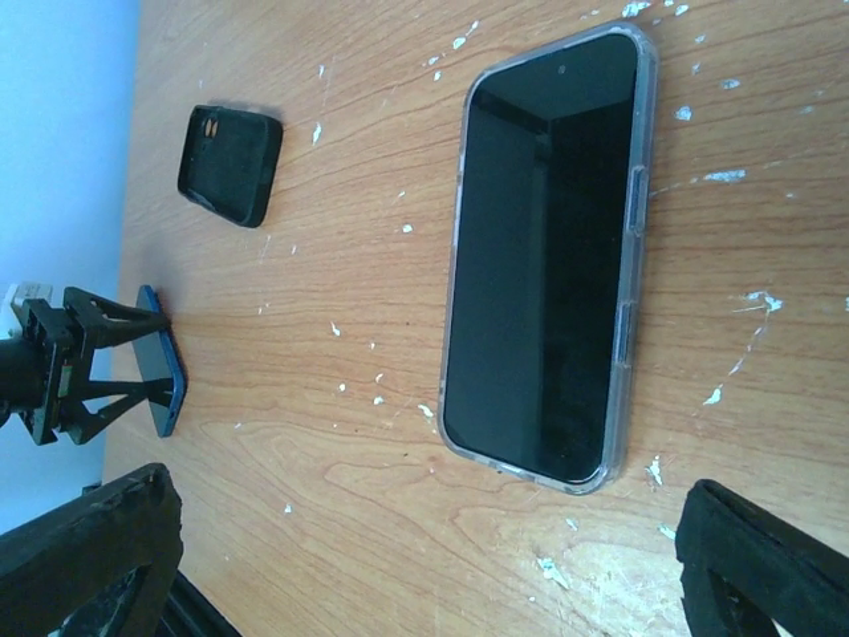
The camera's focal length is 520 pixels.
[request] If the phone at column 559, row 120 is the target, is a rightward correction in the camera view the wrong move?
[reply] no
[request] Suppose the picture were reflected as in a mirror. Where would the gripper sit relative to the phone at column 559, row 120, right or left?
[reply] right
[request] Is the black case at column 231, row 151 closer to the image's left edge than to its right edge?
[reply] yes
